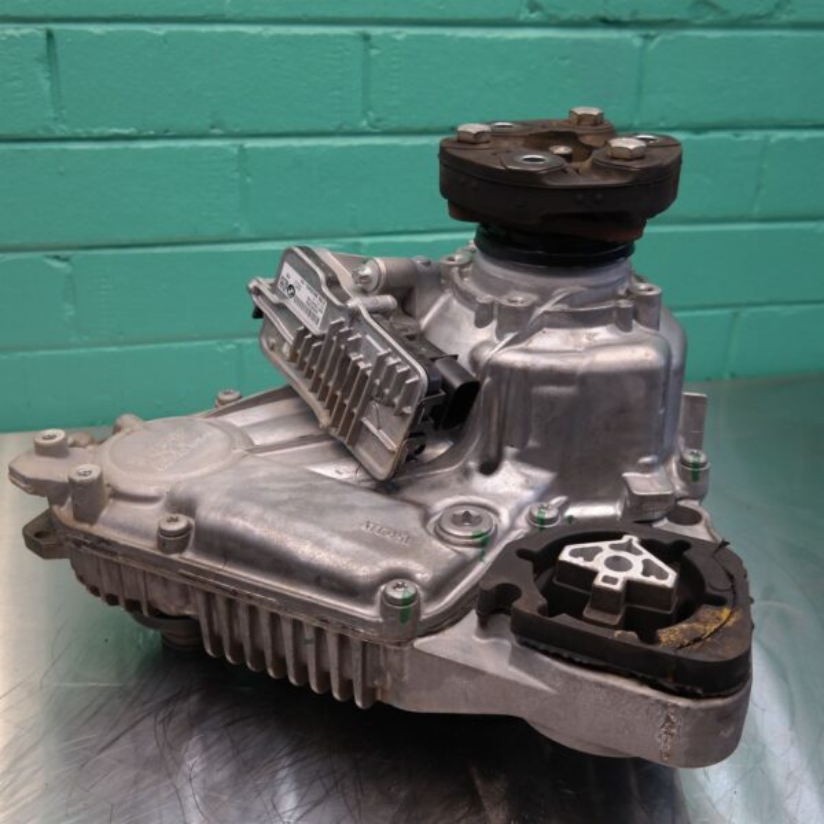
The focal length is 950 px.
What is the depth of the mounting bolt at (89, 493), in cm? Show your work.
Endpoints: (85, 463), (92, 523)
Physical span ≈ 3.3 cm
Span in the image = √((92 - 85)² + (523 - 463)²) = 60 px
Depth = focal length × physical span / span in the image = 950 × 3.3 / 60 = 52.2 cm
